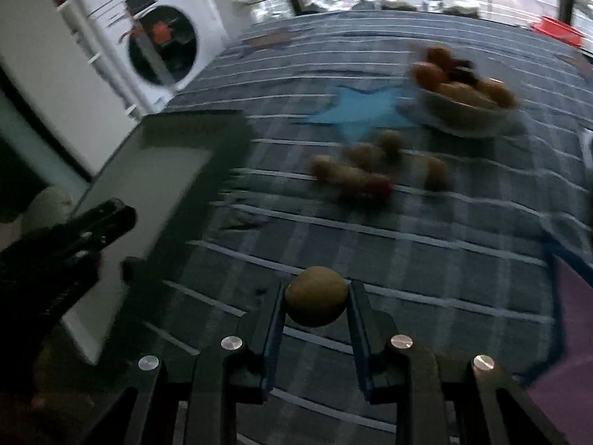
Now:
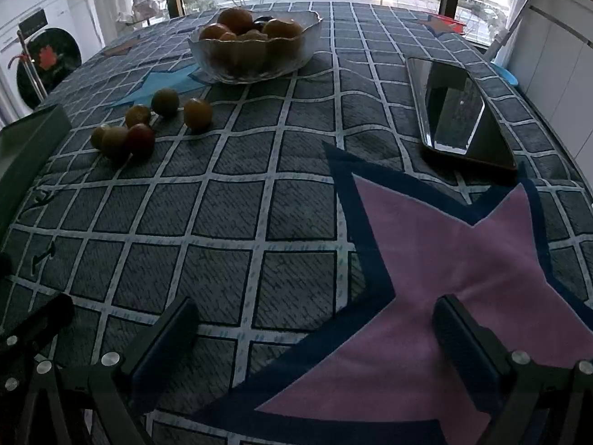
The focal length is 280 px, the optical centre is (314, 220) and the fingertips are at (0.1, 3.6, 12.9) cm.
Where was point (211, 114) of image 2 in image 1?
[445, 174]
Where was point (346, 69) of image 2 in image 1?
[538, 138]
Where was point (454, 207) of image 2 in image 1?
out of view
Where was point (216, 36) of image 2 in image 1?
[437, 87]
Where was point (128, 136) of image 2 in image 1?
[369, 181]
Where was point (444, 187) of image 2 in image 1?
out of view
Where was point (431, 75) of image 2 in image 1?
out of view
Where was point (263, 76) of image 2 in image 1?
[475, 133]
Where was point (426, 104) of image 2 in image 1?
out of view
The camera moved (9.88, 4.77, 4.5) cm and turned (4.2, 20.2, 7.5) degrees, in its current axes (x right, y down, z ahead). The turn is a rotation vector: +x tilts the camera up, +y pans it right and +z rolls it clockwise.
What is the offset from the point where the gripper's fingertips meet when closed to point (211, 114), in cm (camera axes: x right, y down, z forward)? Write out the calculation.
In image 1: (445, 174)
Lens distortion: too large to triangulate
Depth: about 18.4 cm
Right of the camera: about -7.5 cm
Down from the camera: about -7.7 cm
Offset = (right, down, depth) - fingertips = (-7.5, -7.7, 18.4) - (0.1, 3.6, 12.9) = (-7.6, -11.3, 5.5) cm
Would closing now pinch that exact spot? no
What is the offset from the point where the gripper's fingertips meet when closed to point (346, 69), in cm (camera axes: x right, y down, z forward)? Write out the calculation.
In image 1: (538, 138)
Lens distortion: too large to triangulate
Depth: about 22.3 cm
Right of the camera: about 2.9 cm
Down from the camera: about -13.5 cm
Offset = (right, down, depth) - fingertips = (2.9, -13.5, 22.3) - (0.1, 3.6, 12.9) = (2.8, -17.1, 9.4) cm
Would closing now pinch that exact spot? no
